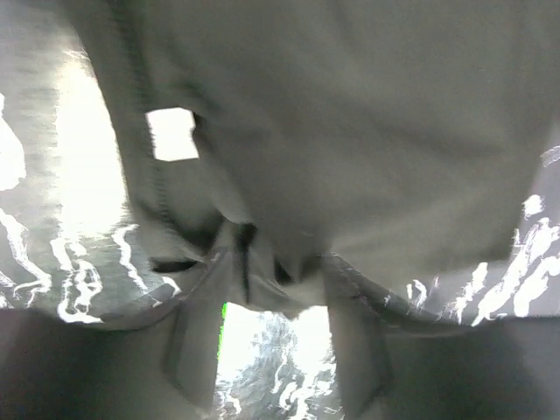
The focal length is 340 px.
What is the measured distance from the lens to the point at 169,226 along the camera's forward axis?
20.4cm

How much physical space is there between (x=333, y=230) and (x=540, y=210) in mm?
182

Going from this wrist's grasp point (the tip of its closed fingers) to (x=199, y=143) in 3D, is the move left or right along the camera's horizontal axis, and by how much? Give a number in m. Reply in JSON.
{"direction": "left", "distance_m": 0.043}

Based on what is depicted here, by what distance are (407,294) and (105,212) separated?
240 mm

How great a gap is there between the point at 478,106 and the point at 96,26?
215 millimetres

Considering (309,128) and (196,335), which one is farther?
(309,128)

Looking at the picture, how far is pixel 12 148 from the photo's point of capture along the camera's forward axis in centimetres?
16.8

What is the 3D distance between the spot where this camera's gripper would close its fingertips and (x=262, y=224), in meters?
0.068

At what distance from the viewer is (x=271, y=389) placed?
31.9 centimetres

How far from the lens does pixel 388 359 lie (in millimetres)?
64

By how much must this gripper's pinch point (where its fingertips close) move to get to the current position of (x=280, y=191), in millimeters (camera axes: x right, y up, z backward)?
(1, 33, -62)

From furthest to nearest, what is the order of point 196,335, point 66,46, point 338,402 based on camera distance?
point 338,402
point 66,46
point 196,335

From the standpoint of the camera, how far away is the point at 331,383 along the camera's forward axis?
33.5 centimetres

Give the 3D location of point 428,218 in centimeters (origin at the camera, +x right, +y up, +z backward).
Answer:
(10.5, -0.4, -24.2)

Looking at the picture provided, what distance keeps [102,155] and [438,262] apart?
251mm

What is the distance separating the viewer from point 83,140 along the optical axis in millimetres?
173

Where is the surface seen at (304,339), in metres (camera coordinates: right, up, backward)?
(0.019, -0.108, -0.291)

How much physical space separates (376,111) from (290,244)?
0.096 m

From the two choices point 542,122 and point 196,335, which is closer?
point 196,335

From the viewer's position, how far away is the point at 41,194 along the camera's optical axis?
0.182 meters

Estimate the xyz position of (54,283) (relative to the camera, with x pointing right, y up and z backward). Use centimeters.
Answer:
(-14.2, -4.4, -21.1)

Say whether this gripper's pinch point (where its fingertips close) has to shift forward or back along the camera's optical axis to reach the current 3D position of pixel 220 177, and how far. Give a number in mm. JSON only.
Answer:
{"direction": "forward", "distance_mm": 49}

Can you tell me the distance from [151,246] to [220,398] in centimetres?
18.0

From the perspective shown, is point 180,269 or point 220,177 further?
point 180,269

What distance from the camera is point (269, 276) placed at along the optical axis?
22.2 cm

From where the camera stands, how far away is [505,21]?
188 mm

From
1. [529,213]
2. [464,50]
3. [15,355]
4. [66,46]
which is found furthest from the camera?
[529,213]
